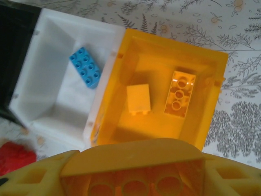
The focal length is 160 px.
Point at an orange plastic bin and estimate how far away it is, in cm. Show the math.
Location: (179, 46)
Opposite edges: (98, 85), (212, 115)
Span in pixels = sqrt((212 - 98)^2 + (115 - 85)^2) = 118 px
Real span: about 13.3 cm
Distance from the camera = focal length * real span / span in pixels = 160 * 13.3 / 118 = 18.0 cm
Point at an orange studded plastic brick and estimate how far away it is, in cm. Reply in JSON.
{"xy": [130, 163], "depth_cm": 7.3}
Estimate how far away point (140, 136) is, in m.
0.25
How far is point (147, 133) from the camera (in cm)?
25.3
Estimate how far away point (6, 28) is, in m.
0.24
